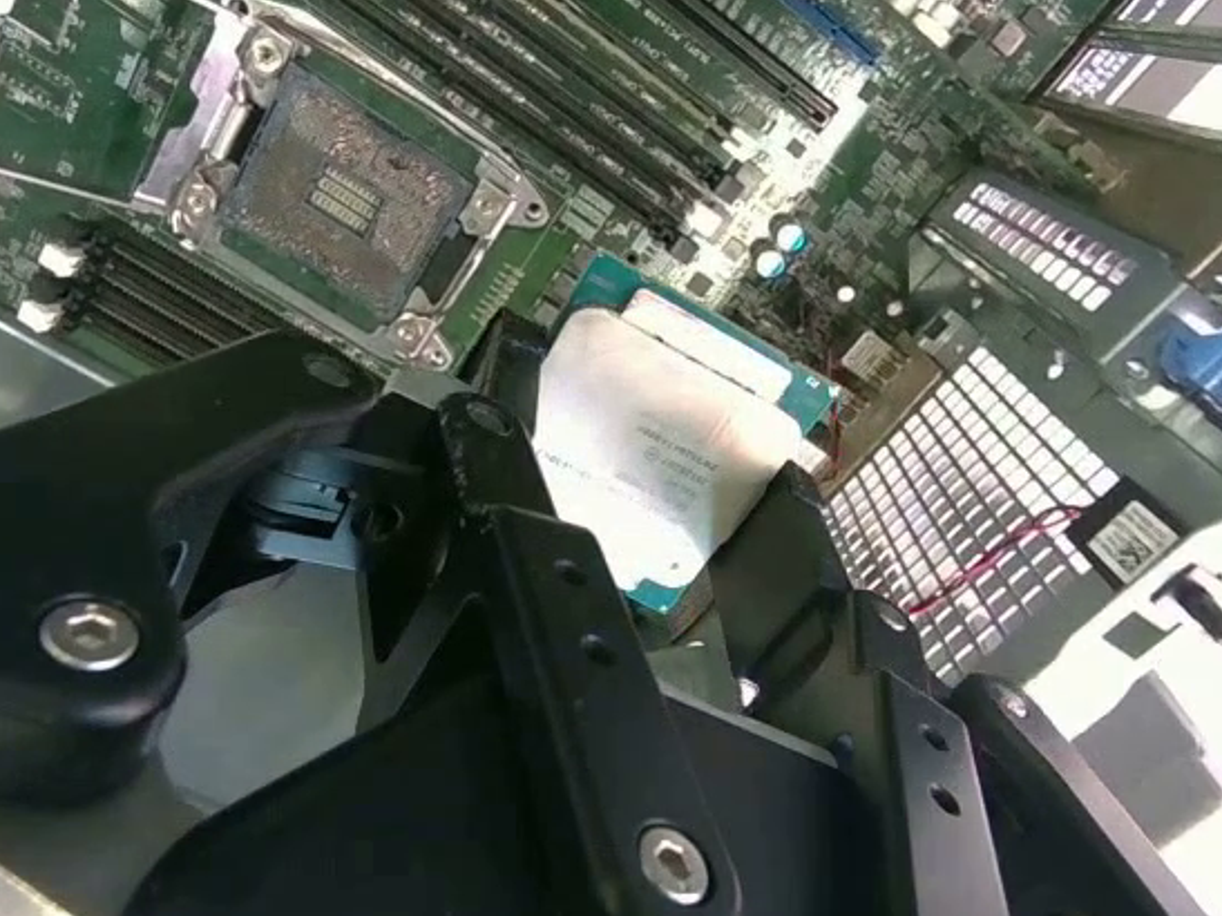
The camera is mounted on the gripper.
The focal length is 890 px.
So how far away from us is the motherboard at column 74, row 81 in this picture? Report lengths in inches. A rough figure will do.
approximately 10 inches
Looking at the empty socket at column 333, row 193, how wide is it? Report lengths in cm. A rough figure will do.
approximately 6 centimetres
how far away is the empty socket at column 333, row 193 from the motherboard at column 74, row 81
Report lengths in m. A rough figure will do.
approximately 0.08 metres
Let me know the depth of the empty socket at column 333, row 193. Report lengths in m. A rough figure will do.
approximately 0.26 metres
